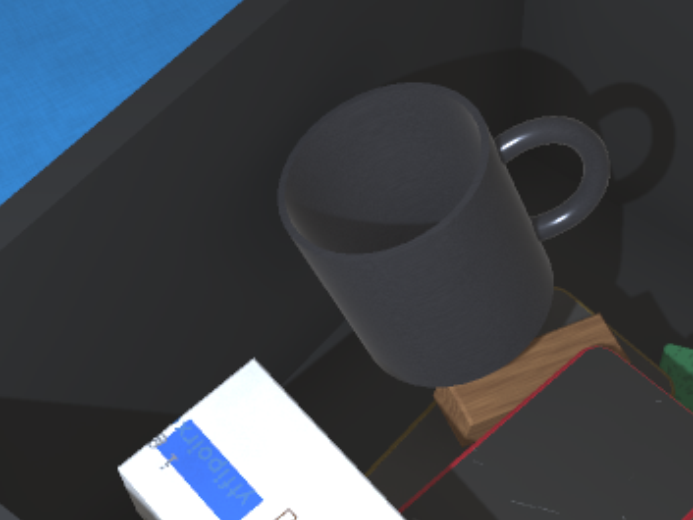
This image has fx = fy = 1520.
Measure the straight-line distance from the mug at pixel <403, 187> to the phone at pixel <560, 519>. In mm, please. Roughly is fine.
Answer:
153
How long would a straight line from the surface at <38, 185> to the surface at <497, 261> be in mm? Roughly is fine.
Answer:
169
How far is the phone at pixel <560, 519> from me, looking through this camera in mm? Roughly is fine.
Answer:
545
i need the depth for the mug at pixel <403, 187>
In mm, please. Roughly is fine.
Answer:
619
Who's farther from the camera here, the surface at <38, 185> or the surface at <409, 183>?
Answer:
surface at <409, 183>
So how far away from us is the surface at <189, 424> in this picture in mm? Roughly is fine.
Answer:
487
